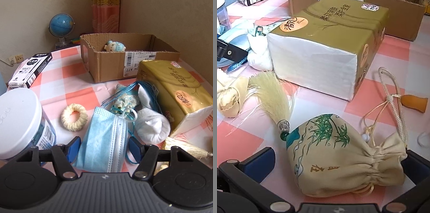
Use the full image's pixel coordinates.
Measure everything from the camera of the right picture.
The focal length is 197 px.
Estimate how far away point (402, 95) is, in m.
0.204
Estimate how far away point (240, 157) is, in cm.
15.2
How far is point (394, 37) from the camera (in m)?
0.295
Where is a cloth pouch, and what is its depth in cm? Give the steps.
Pixel: (343, 156)
Opposite edges: (288, 160), (405, 146)
Size in the image = √((405 − 288)² + (160 − 146)²) = 118 px
Actual size ≈ 7.6 cm
Distance = focal length × actual size / size in the image = 197 × 7.6 / 118 = 12.7 cm
